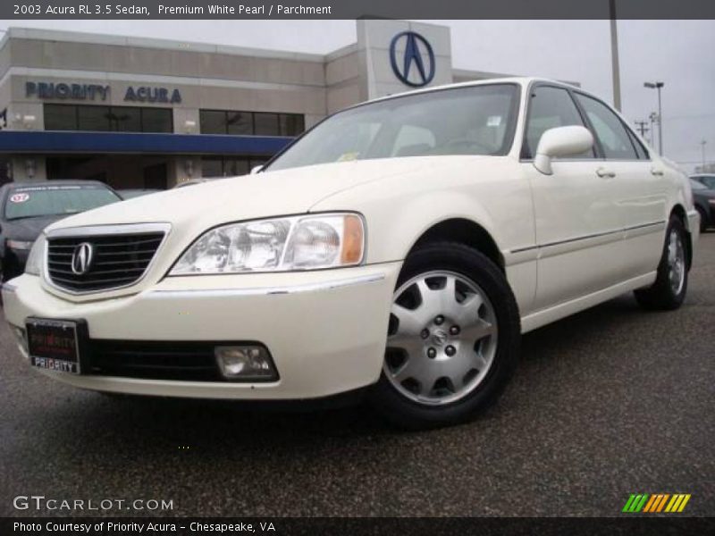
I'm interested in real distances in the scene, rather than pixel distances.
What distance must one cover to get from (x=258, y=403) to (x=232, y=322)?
0.30 metres

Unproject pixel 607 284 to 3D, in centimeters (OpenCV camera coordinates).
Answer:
(141, 9, 377)

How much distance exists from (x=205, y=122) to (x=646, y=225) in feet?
89.8

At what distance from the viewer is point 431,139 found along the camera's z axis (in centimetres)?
333

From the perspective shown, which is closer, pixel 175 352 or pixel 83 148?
pixel 175 352

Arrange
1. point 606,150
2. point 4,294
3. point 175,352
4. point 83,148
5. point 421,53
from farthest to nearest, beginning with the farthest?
point 421,53 → point 83,148 → point 606,150 → point 4,294 → point 175,352

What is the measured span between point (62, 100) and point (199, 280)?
27.1 m

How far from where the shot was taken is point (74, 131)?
24703mm

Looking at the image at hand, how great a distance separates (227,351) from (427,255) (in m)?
0.84

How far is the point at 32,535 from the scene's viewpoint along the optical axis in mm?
1942

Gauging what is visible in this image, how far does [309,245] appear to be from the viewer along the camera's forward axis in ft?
7.24

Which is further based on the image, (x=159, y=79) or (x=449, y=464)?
(x=159, y=79)

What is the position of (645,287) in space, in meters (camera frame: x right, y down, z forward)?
(1.94, 0.13, 4.50)

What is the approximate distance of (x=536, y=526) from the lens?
6.18ft

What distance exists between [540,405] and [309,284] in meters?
1.32

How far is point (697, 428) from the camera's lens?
2.55 metres

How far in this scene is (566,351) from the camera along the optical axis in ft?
12.4

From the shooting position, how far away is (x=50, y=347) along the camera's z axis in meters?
2.43

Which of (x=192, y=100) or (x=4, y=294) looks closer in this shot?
(x=4, y=294)

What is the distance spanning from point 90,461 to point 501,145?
7.29 feet

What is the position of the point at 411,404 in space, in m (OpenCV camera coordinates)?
(0.20, 0.51, 2.48)

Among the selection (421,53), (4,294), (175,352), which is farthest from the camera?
(421,53)

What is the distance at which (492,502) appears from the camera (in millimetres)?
2023
